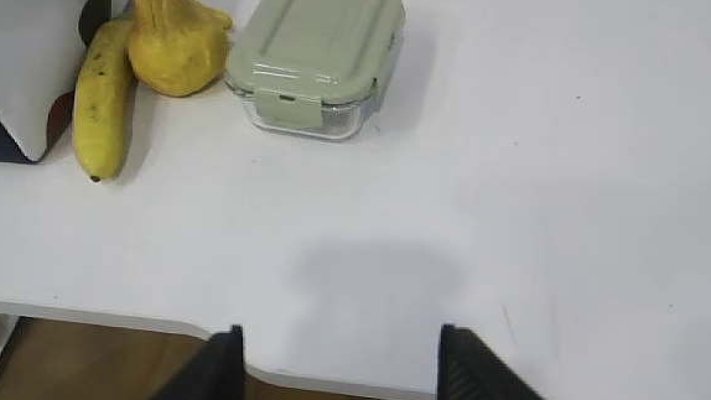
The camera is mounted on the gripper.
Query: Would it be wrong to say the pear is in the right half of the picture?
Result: Yes
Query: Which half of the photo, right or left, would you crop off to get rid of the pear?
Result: Left
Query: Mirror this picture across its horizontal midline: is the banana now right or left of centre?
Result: Left
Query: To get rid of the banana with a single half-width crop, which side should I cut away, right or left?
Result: Left
